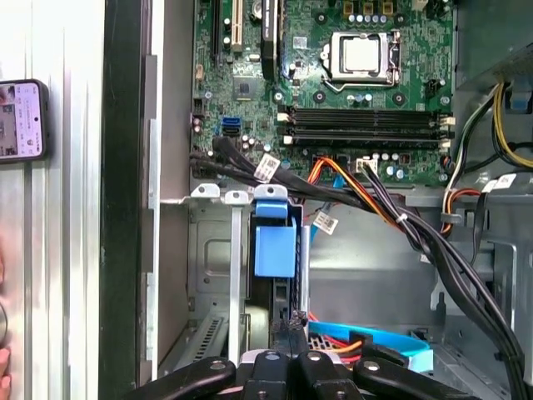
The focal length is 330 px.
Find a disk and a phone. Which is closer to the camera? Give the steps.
Disk: pixel (275, 247), depth ≈ 17.2 cm
Phone: pixel (21, 117), depth ≈ 32.1 cm
Compare the depths: 17.2 < 32.1
Closer: disk
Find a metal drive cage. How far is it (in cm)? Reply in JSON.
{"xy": [212, 276], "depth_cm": 32.8}
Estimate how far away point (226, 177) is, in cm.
31.6
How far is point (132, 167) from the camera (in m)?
0.16
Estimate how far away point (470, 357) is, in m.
0.28
